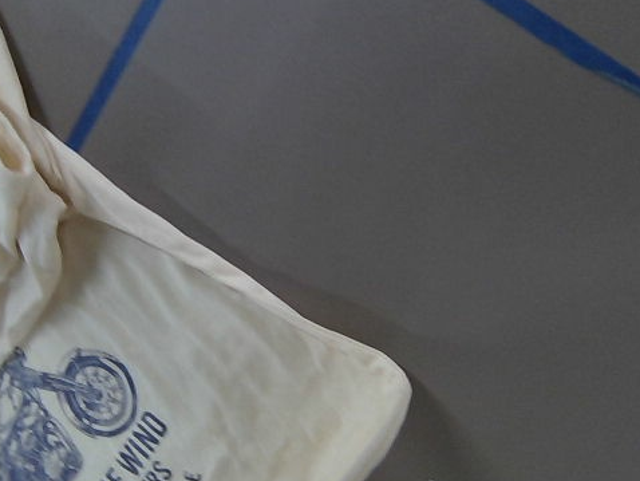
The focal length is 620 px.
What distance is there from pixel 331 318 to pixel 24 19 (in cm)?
23.9

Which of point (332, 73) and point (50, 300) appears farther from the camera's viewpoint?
point (50, 300)

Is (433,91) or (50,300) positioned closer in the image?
(433,91)

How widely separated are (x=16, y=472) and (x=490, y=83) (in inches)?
12.94

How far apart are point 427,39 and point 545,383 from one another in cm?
17.0

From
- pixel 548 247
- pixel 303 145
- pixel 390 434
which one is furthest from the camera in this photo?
pixel 303 145

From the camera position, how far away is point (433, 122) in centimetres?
29.6

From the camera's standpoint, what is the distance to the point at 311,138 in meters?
0.310

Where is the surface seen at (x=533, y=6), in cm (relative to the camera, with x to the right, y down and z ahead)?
(9.4, -10.3, 28.2)

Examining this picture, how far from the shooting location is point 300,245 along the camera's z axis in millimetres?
316

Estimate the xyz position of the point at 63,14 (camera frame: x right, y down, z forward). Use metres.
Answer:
(-0.141, -0.125, 0.336)

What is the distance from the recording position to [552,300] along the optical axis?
29.1 centimetres

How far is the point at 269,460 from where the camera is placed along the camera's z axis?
312 mm

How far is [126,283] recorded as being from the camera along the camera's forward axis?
1.055ft

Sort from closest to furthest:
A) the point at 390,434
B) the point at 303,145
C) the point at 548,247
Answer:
the point at 390,434 → the point at 548,247 → the point at 303,145

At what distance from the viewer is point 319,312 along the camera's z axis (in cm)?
31.7

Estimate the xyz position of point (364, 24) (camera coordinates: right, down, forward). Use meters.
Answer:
(0.021, -0.103, 0.299)

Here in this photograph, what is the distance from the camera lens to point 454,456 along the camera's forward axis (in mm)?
311

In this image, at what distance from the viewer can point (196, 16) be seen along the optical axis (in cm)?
31.8

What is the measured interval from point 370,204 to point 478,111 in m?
0.065

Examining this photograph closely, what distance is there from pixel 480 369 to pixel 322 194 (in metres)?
0.114

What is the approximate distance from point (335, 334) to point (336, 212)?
60mm

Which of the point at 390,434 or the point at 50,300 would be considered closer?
the point at 390,434
